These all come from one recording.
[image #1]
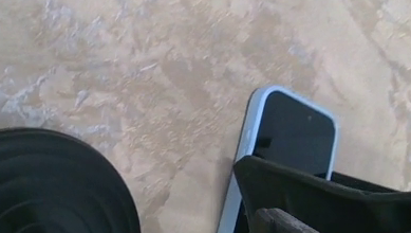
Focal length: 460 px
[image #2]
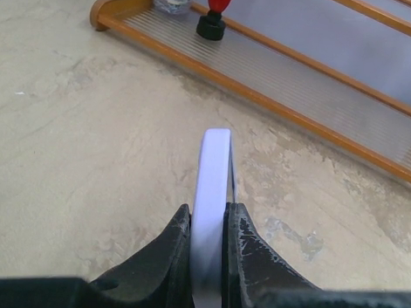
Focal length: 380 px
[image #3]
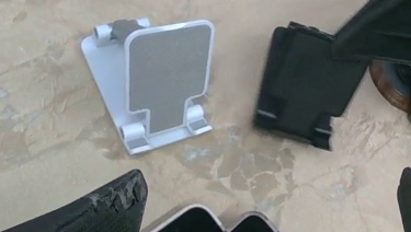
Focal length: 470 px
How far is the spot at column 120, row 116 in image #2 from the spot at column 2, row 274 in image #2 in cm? 19.2 cm
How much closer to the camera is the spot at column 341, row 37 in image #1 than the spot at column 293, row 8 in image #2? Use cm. 25.8 cm
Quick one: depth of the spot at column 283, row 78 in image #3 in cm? 37.5 cm
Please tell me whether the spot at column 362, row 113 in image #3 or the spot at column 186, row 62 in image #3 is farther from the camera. The spot at column 362, row 113 in image #3
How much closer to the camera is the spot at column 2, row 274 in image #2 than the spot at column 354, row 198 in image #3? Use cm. 16.1 cm
